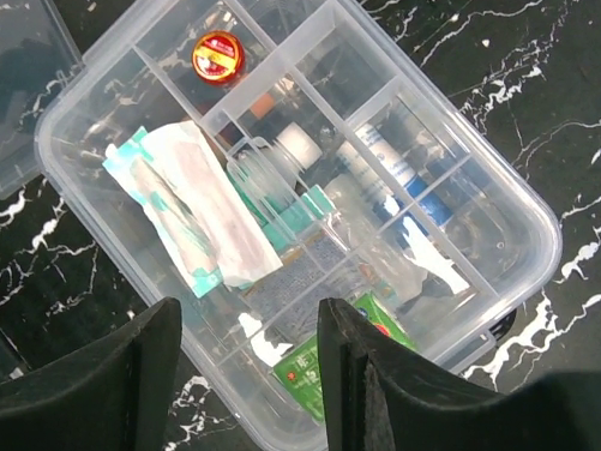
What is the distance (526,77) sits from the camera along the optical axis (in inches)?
12.62

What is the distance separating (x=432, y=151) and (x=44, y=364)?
33.2cm

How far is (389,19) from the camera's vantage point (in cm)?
33.3

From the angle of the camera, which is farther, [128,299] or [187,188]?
[128,299]

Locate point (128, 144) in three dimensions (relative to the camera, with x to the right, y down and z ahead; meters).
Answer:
(-0.086, -0.041, 0.235)

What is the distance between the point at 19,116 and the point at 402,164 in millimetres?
319

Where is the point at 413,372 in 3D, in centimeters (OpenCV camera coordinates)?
(2.0, 2.6, 8.4)

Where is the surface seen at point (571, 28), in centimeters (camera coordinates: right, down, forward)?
(17.4, -12.6, 31.8)

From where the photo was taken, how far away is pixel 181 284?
229 mm

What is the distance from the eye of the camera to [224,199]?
0.735ft

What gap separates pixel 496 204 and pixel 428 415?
166 mm

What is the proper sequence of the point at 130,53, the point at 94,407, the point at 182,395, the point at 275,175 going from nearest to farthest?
1. the point at 94,407
2. the point at 130,53
3. the point at 275,175
4. the point at 182,395

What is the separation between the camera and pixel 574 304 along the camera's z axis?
12.24 inches

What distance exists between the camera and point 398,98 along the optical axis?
20.4cm

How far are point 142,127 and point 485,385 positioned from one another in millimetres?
268

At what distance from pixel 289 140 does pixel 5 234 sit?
24.7 centimetres

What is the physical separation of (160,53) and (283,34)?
0.061m

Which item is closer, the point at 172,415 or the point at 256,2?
the point at 256,2

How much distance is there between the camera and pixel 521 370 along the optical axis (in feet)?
1.027

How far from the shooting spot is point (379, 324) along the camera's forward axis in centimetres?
20.2

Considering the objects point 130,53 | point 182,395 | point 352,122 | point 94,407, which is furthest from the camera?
point 182,395

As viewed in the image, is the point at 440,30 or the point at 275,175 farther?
the point at 440,30

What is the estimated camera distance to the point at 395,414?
0.206 feet
